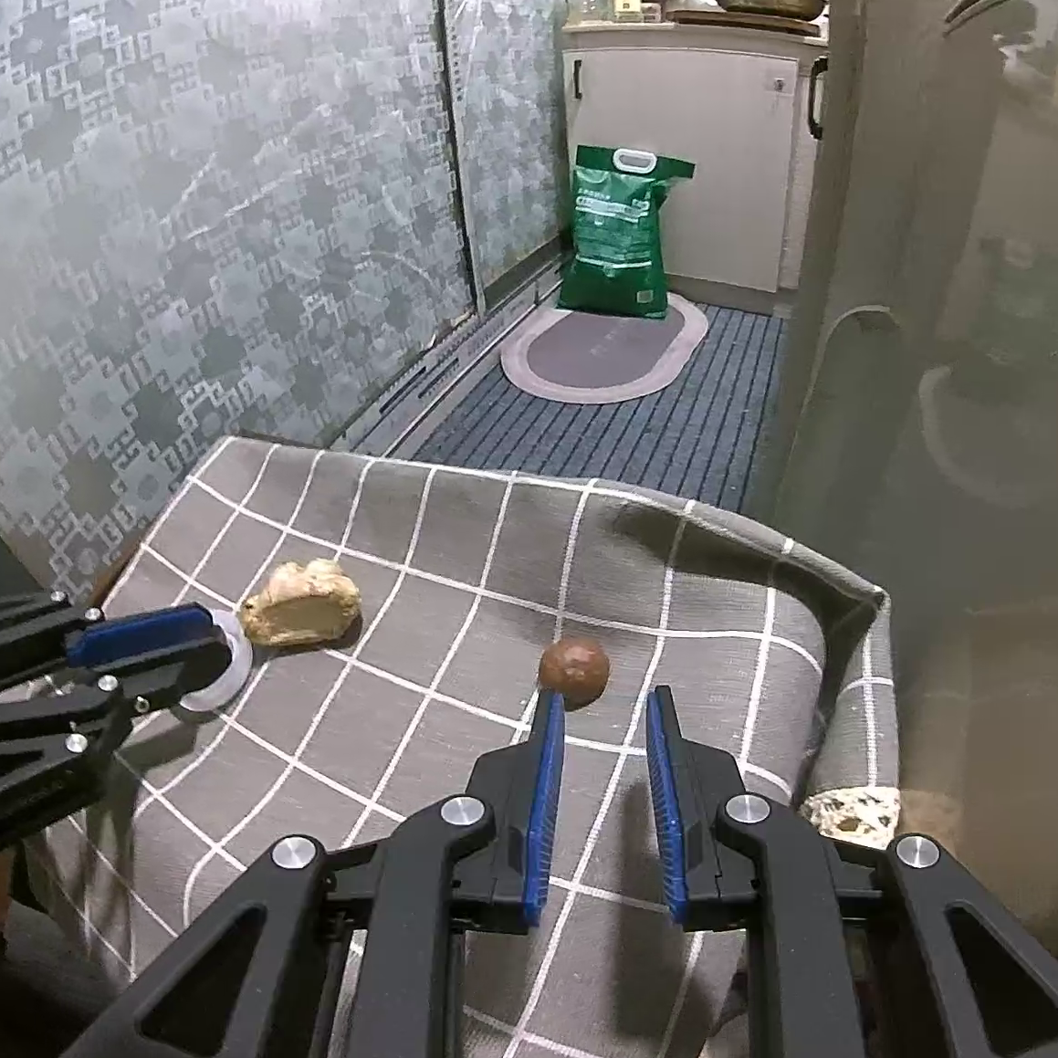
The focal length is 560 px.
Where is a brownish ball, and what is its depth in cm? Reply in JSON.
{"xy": [571, 665], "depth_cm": 16.1}
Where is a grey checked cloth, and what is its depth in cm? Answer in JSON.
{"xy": [587, 1019], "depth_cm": 9.5}
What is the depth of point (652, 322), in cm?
123.9
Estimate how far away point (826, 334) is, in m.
0.42
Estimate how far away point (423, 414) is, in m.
0.95
